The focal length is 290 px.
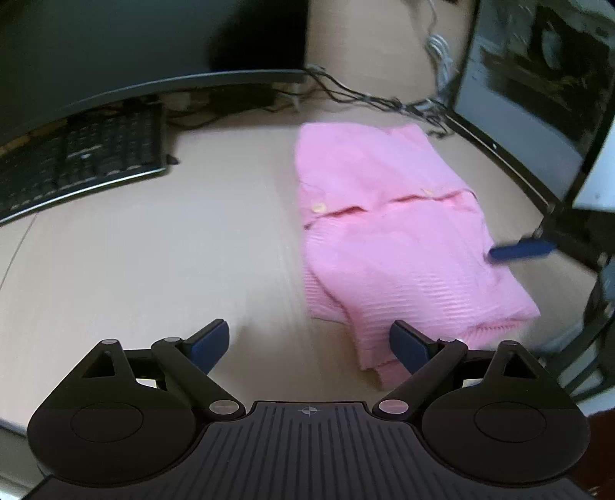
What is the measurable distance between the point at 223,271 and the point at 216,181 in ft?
0.43

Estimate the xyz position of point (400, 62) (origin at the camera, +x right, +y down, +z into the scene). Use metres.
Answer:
(0.192, -0.403, 0.493)

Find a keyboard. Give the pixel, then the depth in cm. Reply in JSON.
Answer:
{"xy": [77, 154], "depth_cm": 24.8}

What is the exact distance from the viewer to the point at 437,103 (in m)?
0.54

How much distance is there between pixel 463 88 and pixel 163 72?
55.4 cm

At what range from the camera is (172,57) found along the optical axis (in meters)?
0.25

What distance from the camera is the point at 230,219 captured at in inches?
9.78

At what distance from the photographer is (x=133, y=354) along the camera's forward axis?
0.253ft

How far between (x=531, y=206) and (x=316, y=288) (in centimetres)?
40.7

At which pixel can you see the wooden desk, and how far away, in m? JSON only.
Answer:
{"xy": [154, 269], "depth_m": 0.195}

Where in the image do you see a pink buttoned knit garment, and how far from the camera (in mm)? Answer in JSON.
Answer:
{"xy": [388, 239], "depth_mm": 202}

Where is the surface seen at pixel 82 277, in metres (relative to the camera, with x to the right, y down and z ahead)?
(-0.185, 0.020, 0.178)

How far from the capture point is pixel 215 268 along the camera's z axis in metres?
0.20

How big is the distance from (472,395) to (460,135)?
0.60m

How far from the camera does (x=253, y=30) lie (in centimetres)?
25.4

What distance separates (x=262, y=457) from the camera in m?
0.04

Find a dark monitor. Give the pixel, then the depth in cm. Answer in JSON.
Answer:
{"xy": [115, 50], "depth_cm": 21.1}

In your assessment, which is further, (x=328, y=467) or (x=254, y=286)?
(x=254, y=286)

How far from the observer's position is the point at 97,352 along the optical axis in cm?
7.1

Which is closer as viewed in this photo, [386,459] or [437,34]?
[386,459]

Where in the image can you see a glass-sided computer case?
(538,96)

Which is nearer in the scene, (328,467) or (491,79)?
(328,467)
